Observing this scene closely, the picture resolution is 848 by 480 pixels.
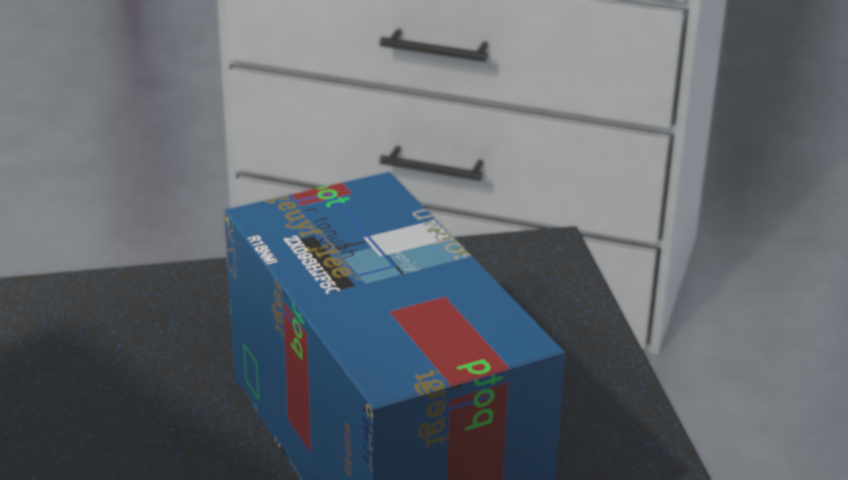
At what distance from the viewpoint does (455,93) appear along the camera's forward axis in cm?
163.7

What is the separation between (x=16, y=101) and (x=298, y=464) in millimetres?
1826

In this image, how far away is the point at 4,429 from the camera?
56.5cm

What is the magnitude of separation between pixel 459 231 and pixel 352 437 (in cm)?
125.0

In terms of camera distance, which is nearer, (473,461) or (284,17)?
(473,461)

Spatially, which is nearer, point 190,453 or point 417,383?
point 417,383

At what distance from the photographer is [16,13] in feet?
8.291

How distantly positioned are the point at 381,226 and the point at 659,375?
3.957 ft

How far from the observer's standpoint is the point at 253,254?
532 mm

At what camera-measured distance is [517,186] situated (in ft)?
5.485

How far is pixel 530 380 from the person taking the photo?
18.93 inches

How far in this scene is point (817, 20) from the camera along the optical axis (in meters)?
2.552

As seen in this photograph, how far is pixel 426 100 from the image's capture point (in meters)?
1.656

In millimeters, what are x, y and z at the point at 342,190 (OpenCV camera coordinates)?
(-30, -18, 565)

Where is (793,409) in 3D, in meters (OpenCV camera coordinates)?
(0.403, 0.185, 1.658)

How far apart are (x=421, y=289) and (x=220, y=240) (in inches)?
57.01

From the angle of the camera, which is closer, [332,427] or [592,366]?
[332,427]
